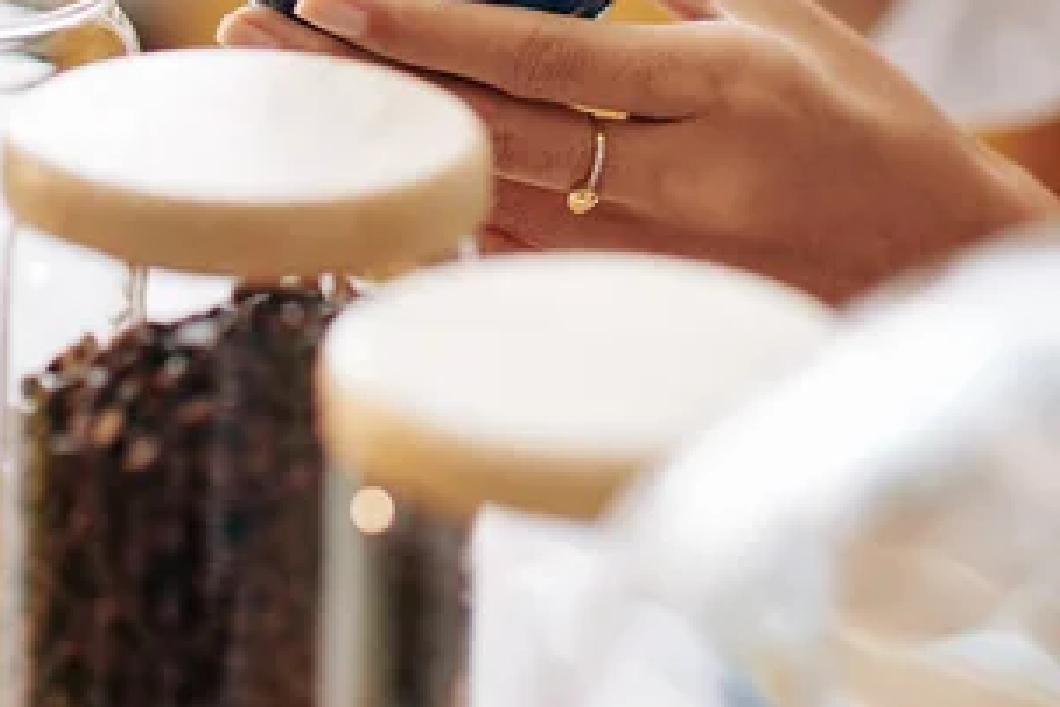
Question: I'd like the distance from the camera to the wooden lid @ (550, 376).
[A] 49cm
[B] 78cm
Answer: [B]

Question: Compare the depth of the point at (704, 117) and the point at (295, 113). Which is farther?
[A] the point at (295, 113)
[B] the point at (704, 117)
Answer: [B]

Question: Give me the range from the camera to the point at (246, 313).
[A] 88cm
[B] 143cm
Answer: [A]

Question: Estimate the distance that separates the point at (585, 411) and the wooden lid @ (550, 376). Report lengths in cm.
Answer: 1cm.

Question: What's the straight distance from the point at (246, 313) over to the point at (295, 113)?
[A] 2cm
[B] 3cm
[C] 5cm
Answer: [C]

